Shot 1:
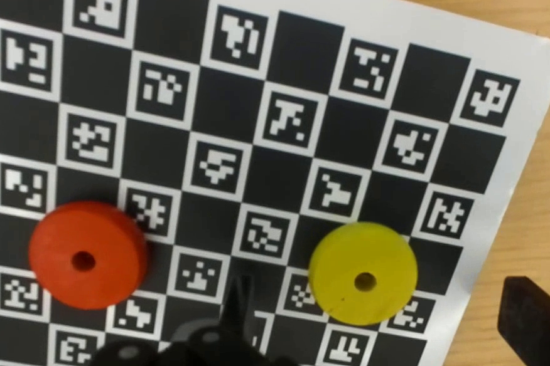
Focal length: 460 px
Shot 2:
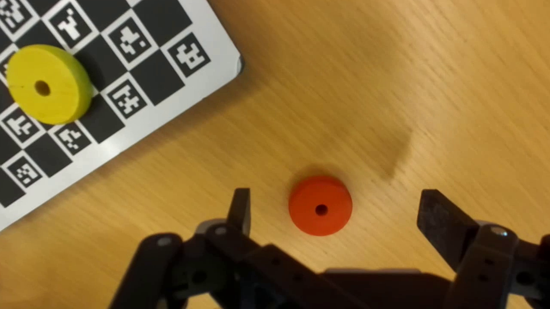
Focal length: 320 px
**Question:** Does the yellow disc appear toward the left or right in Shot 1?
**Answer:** right

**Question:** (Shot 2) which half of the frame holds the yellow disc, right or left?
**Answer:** left

